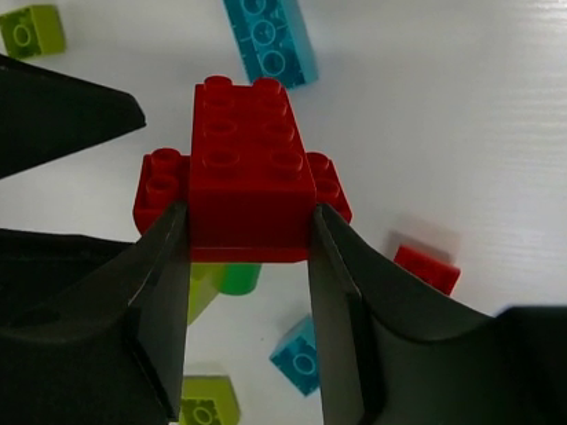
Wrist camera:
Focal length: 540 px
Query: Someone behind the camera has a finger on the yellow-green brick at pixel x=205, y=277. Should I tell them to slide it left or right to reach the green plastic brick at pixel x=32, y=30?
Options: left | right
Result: left
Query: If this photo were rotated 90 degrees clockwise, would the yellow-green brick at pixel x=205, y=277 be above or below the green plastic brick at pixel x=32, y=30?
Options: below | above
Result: below
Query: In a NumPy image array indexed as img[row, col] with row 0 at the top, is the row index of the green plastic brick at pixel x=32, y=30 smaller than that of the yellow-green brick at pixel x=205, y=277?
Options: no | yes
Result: yes
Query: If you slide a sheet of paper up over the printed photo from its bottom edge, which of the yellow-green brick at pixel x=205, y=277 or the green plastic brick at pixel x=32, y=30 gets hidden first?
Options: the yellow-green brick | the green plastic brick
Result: the yellow-green brick
